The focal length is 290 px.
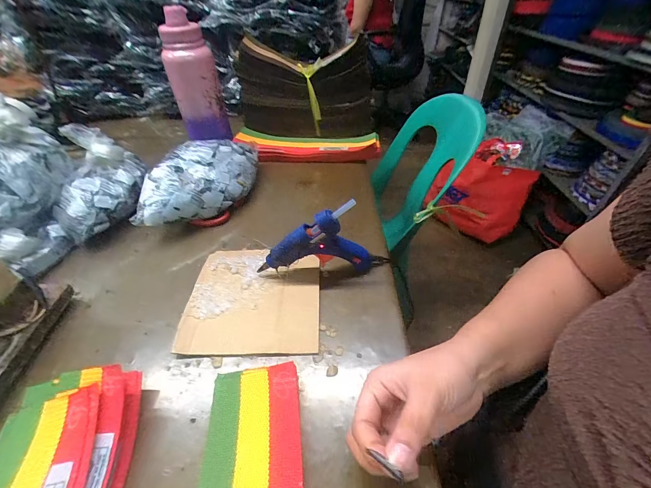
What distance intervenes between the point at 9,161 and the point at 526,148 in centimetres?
163.4

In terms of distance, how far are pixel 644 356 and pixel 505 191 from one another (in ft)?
4.587

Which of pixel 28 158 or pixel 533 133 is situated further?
pixel 533 133

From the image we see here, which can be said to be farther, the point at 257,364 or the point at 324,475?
the point at 257,364

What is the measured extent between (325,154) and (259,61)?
0.242 metres

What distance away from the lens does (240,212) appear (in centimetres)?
52.9

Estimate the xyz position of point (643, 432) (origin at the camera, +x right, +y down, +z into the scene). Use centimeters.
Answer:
(15.1, 8.9, 14.0)

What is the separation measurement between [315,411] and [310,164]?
0.478 metres

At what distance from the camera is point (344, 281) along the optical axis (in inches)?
15.16

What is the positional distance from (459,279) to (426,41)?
174.0 cm

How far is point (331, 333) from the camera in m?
0.331

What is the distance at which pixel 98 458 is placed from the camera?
0.229 m

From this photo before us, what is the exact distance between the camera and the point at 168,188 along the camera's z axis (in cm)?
43.1

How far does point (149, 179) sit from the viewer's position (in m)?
0.435

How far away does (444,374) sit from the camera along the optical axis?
213 mm

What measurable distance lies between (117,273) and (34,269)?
0.326ft

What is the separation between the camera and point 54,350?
32.2 centimetres

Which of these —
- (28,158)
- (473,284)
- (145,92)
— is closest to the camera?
(28,158)

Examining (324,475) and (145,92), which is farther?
(145,92)

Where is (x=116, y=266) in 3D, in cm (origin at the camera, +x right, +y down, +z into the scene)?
(-29.9, 3.3, 42.1)

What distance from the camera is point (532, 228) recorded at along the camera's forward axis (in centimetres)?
138.4

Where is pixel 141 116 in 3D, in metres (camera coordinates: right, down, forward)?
(-0.538, -0.375, 0.863)

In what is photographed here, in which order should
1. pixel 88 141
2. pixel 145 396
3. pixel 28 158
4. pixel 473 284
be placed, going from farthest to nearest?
pixel 473 284, pixel 88 141, pixel 28 158, pixel 145 396
